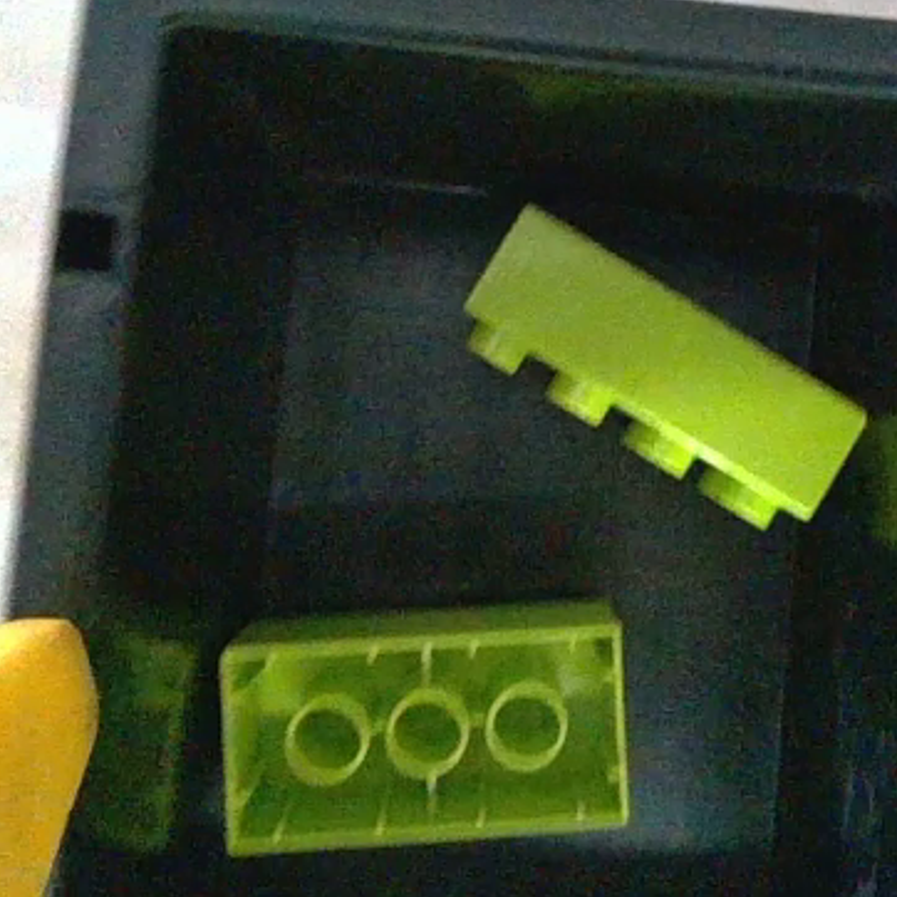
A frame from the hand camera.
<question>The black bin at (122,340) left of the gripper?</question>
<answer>yes</answer>
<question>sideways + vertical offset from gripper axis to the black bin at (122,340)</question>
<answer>47mm to the left and 24mm up</answer>
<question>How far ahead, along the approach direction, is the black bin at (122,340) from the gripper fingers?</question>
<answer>about 24mm</answer>
